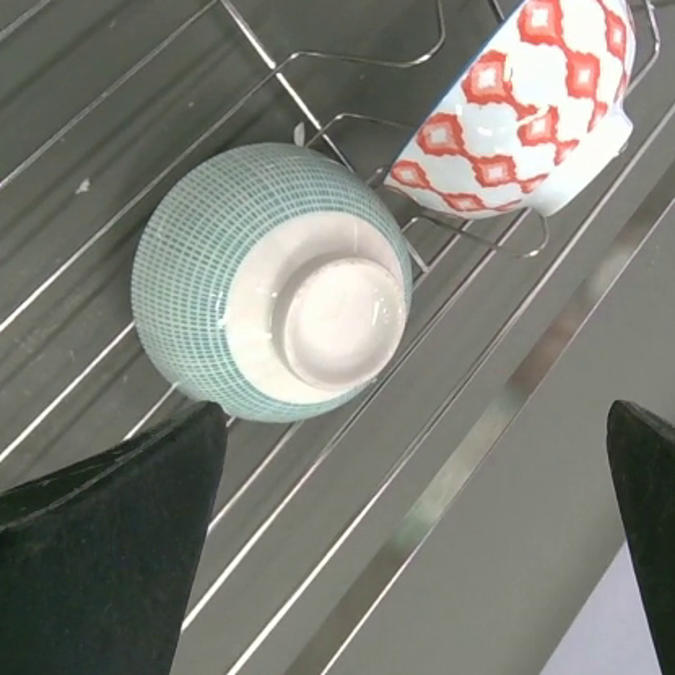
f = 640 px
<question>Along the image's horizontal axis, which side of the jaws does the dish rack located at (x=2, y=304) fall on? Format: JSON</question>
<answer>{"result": "left"}</answer>
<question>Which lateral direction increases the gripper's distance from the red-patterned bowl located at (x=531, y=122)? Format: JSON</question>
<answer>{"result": "left"}</answer>
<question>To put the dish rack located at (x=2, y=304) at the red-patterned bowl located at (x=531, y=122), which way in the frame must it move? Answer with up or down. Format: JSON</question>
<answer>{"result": "up"}</answer>
